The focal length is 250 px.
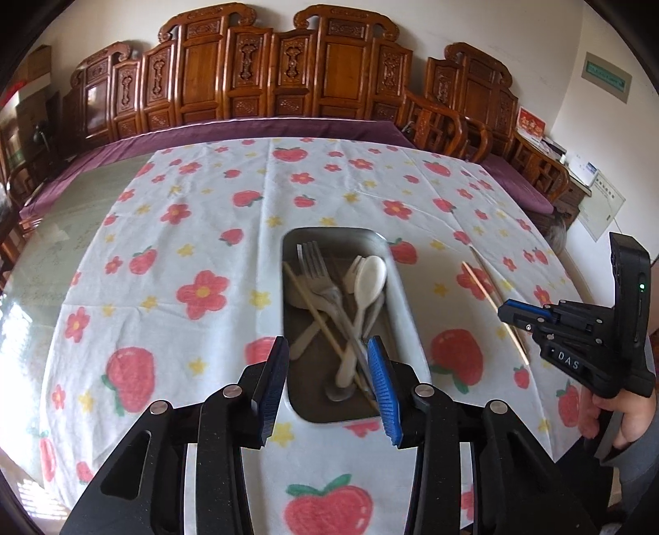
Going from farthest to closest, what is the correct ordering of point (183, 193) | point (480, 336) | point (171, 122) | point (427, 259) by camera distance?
1. point (171, 122)
2. point (183, 193)
3. point (427, 259)
4. point (480, 336)

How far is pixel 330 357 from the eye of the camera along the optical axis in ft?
0.830

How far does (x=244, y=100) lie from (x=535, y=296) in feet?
4.421

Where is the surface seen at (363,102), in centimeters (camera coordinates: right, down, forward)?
(17.1, -89.1, 103.8)

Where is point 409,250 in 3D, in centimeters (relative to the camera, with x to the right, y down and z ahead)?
(12.2, -4.4, 36.9)

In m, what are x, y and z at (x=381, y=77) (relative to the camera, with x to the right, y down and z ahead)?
(0.262, -1.018, 0.953)

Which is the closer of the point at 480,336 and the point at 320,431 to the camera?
the point at 320,431

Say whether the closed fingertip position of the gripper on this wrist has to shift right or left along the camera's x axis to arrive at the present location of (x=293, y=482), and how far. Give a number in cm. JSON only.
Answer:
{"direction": "left", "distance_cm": 3.2}

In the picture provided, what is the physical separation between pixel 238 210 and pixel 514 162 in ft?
5.516

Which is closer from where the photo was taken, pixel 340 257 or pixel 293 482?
pixel 293 482

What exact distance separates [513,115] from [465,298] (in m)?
1.660

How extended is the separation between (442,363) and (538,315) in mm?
127

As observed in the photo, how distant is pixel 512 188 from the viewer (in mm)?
847

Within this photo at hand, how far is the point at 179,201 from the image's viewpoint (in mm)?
384

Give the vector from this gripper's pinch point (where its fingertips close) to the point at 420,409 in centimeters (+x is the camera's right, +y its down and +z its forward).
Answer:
(3.0, 0.8, -5.8)

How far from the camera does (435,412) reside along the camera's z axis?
0.218 feet

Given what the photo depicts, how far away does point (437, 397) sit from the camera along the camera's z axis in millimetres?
73

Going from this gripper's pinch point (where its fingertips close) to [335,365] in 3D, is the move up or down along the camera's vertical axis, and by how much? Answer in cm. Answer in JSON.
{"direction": "down", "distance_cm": 5.3}

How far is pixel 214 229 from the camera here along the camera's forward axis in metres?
0.348

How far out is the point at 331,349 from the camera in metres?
0.258

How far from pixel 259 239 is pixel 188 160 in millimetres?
351

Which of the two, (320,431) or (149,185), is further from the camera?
(149,185)

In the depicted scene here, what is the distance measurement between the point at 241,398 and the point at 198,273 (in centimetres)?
26.7

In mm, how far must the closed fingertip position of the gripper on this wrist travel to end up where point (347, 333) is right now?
132

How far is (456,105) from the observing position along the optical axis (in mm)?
1051

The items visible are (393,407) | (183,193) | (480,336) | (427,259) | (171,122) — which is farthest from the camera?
(171,122)

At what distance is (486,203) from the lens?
0.520 m
